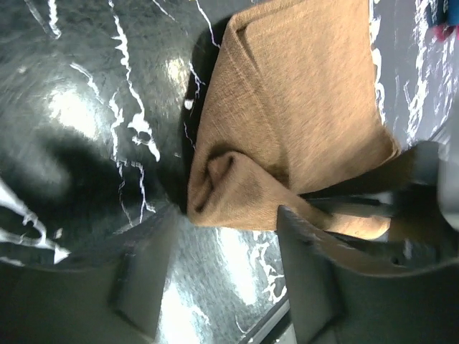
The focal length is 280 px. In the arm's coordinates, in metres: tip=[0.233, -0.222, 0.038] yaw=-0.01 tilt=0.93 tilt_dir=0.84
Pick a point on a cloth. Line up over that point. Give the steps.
Cloth: at (290, 125)
Spot straight below the gripper: (216, 206)
Offset right in the picture ≈ 0.087 m
Offset up in the picture ≈ 0.042 m
Picture right, in the arm's axes = (cos(yaw), sin(yaw)) = (cos(-0.01), sin(-0.01)) = (1.000, -0.010)
Picture up, in the arm's axes = (-sin(yaw), cos(yaw)) = (0.010, 1.000)
Move = offset right * picture right + offset up * picture up = 0.087 * (1.000, -0.010) + 0.042 * (0.010, 1.000) = (0.087, 0.041) m
New position = tip + move = (0.233, -0.222) + (0.087, 0.041) = (0.320, -0.181) m
Length of the move = sqrt(0.087^2 + 0.041^2) = 0.096 m
Lined up already (within 0.02 m)? 0.096 >= 0.02, so no
